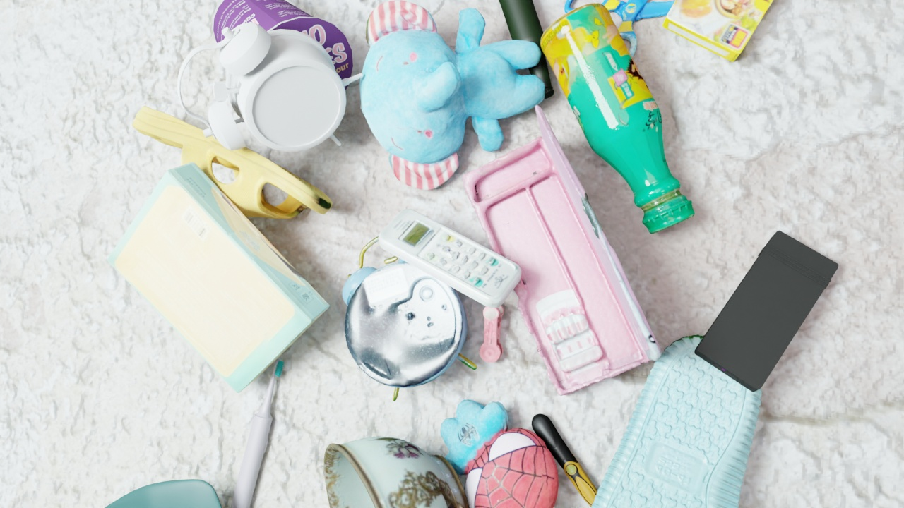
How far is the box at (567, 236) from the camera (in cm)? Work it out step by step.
Edge pixels: (536, 106), (655, 360)
Actual span ≈ 24.6 cm
Span in pixels = √((655 − 536)² + (360 − 106)²) = 280 px
Focal length ≈ 650 px
Distance = focal length × actual span ÷ span in pixels = 650 × 24.6 ÷ 280 = 57.1 cm
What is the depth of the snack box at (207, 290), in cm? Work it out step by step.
Edge pixels: (145, 203), (288, 347)
Actual span ≈ 20.1 cm
Span in pixels = √((288 − 145)² + (347 − 203)²) = 203 px
Distance = focal length × actual span ÷ span in pixels = 650 × 20.1 ÷ 203 = 64.4 cm
